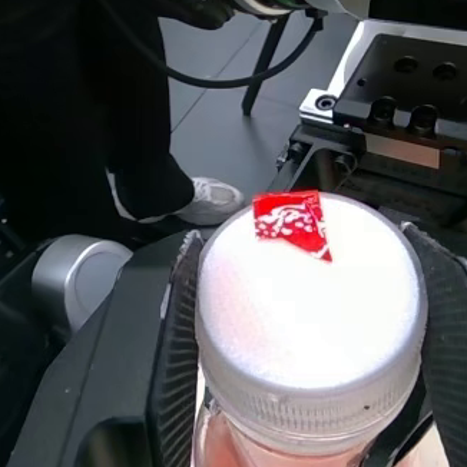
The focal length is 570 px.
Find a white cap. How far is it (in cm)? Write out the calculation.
Pixel: (311, 341)
Edge pixels: (196, 323), (424, 323)
Size in pixels = 424 - 196 = 228 px
True size: about 3.4 cm
Distance = focal length * true size / size in pixels = 570 * 3.4 / 228 = 8.5 cm
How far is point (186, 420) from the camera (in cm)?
7.6
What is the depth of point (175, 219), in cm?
102.9
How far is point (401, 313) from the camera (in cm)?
8.2
